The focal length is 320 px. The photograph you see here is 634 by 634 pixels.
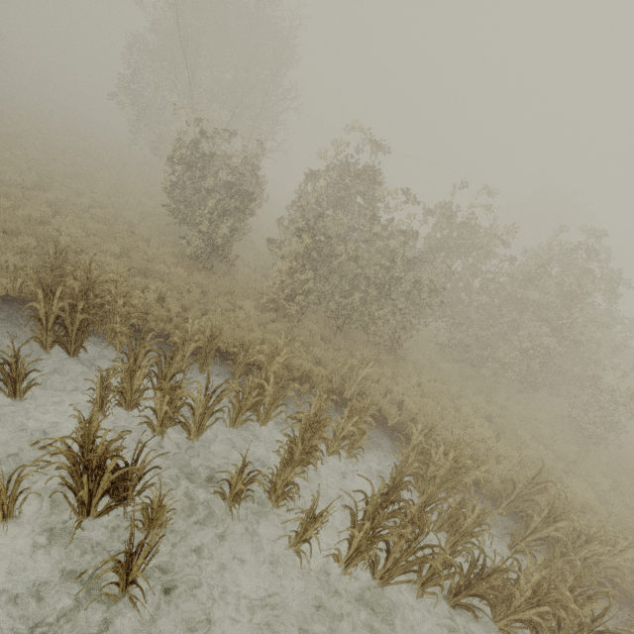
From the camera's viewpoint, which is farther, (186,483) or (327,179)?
(327,179)

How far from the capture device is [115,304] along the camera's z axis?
266 inches

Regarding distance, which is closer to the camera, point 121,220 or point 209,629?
point 209,629

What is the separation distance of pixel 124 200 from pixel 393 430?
15601 millimetres

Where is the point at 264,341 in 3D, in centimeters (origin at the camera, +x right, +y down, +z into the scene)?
(-158, 74, 963)

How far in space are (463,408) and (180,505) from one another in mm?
8607

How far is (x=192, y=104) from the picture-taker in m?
15.3

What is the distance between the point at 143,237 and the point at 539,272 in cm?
1665

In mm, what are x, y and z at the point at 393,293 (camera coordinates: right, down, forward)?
(2577, -781, 10641)

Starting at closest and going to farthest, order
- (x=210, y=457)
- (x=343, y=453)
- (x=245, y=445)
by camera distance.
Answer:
(x=210, y=457)
(x=245, y=445)
(x=343, y=453)

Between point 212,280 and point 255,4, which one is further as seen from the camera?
point 255,4

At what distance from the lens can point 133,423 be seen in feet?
20.2

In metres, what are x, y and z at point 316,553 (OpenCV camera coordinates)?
(-0.01, 4.09, 5.49)

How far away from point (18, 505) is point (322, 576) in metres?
4.68

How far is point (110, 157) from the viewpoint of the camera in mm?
23172

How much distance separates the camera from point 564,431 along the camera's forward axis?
42.0 feet

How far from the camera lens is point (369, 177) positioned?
36.9ft

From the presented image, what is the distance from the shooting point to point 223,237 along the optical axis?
12.4 meters

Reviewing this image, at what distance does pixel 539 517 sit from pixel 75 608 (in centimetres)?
780

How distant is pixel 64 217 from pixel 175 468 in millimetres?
11171

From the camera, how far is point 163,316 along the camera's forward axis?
898cm

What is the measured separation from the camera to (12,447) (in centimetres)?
506

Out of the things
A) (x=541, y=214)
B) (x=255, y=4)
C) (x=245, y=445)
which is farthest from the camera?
(x=541, y=214)
